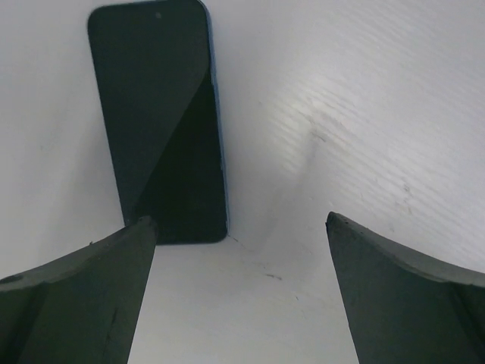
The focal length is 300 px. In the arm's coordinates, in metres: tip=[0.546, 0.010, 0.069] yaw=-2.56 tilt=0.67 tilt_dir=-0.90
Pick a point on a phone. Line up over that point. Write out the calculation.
Phone: pixel (152, 48)
Going straight down, the gripper lands at: (246, 197)
Offset right in the image ~ -0.053 m
Offset up in the image ~ 0.090 m
Image right, in the arm's axes = (cos(yaw), sin(yaw)) = (cos(-2.56), sin(-2.56)) = (-0.836, -0.549)
Image up, in the arm's axes = (-sin(yaw), cos(yaw)) = (0.549, -0.836)
Move = offset right * image right + offset up * image up = -0.053 * (-0.836, -0.549) + 0.090 * (0.549, -0.836) = (0.094, -0.046) m
Target = tip + move = (0.546, 0.010) + (0.094, -0.046) = (0.640, -0.036) m
Distance to move = sqrt(0.094**2 + (-0.046)**2) = 0.105 m
Lined up before moving (within 0.02 m)? 0.105 >= 0.02, so no
